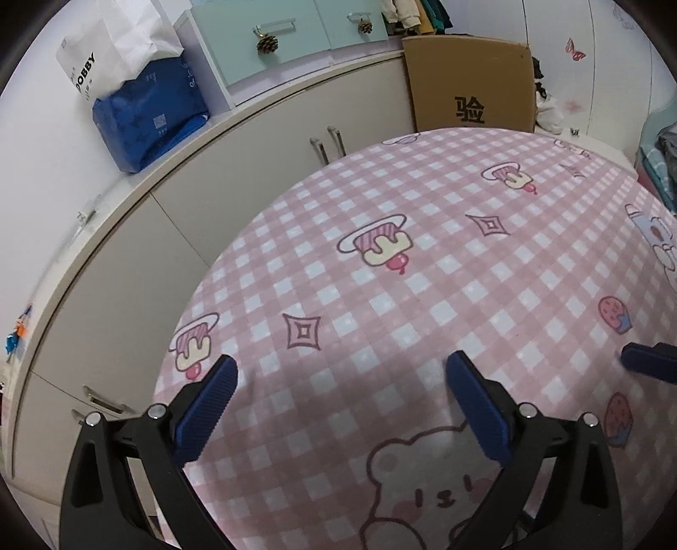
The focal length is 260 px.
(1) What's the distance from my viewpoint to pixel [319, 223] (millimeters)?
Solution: Roughly 203 mm
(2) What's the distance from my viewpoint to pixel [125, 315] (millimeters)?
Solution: Roughly 306 mm
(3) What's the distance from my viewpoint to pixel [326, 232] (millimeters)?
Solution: Roughly 194 mm
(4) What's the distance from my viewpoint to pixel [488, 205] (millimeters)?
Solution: Roughly 170 mm
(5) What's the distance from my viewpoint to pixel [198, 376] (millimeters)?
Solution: Roughly 145 mm
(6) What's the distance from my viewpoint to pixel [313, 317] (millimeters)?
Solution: Roughly 151 mm
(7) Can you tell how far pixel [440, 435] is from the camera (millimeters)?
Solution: Roughly 96 mm
